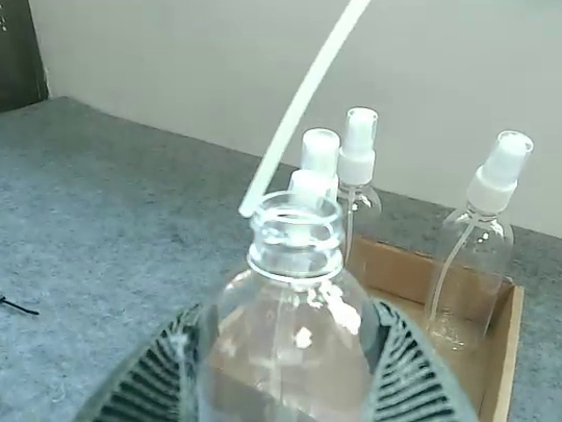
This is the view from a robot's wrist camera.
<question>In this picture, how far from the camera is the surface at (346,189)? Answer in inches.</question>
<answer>11.1 in</answer>
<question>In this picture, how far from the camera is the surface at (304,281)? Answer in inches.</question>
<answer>4.2 in</answer>
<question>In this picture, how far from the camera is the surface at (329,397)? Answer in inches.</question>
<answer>4.1 in</answer>
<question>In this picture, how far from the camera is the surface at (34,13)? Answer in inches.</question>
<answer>26.7 in</answer>
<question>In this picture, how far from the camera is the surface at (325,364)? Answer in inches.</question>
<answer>4.1 in</answer>
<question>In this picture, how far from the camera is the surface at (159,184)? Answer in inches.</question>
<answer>19.5 in</answer>
